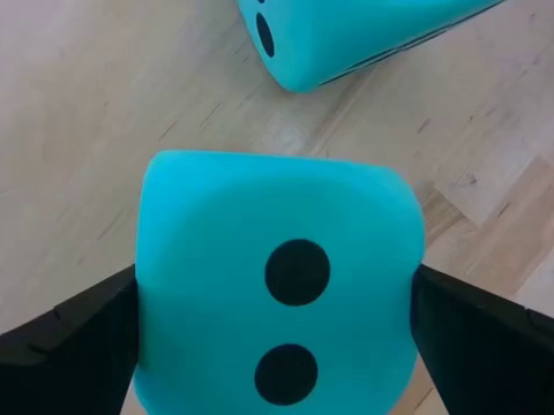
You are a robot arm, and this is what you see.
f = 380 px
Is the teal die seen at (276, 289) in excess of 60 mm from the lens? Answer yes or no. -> yes
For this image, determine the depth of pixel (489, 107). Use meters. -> 0.196 m
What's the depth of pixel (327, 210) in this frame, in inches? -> 3.7 in
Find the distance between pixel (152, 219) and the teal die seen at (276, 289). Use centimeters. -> 3.5 cm
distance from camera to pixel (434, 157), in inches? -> 7.6 in
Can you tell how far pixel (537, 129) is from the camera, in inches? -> 8.0 in
